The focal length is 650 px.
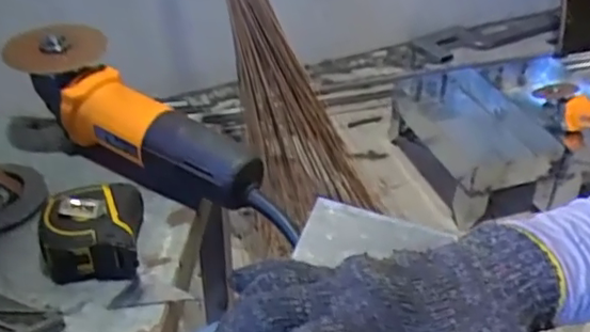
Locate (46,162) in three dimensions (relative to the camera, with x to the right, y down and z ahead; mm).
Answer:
(-240, -3, 622)

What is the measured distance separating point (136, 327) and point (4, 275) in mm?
120

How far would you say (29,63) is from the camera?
23.66 inches

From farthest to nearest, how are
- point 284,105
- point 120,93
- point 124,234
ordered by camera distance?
point 284,105, point 120,93, point 124,234

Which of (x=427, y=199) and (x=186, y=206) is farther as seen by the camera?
(x=427, y=199)

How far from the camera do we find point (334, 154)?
131.3cm

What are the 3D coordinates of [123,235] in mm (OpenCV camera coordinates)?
(-131, 53, 492)

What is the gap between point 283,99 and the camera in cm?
127.0

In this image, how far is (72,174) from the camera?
2.018ft

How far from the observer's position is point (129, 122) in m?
0.58

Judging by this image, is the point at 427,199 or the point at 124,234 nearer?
the point at 124,234

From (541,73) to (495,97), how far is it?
0.502ft

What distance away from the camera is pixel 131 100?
60.6cm

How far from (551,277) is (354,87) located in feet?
5.01

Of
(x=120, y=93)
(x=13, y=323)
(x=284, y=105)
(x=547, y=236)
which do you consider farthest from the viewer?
(x=284, y=105)

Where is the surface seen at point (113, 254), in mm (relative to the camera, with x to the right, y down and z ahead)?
(-138, 67, 493)

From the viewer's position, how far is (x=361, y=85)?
1.84 m

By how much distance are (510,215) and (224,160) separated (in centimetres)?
102.6

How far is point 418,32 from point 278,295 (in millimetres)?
1814

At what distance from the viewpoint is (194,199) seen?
0.57 m

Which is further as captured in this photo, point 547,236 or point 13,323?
point 13,323

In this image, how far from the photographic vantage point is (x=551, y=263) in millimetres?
331

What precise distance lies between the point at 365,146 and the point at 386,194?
17.5cm
